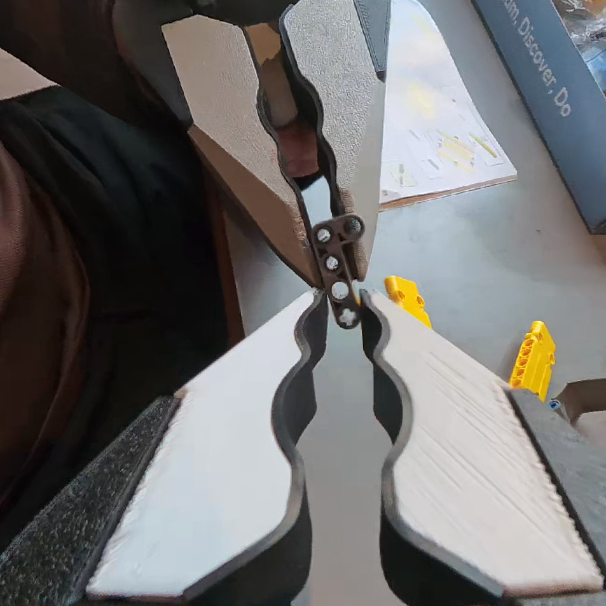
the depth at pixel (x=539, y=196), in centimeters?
The depth is 36 centimeters.
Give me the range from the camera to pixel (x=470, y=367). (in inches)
Looks like 4 inches.
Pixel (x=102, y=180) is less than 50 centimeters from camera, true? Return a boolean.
True
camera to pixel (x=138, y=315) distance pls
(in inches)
That's 14 inches.
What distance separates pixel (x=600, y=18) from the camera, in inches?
Roughly 16 inches from the viewpoint.
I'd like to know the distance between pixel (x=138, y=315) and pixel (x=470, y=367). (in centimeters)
The distance is about 28 centimeters.
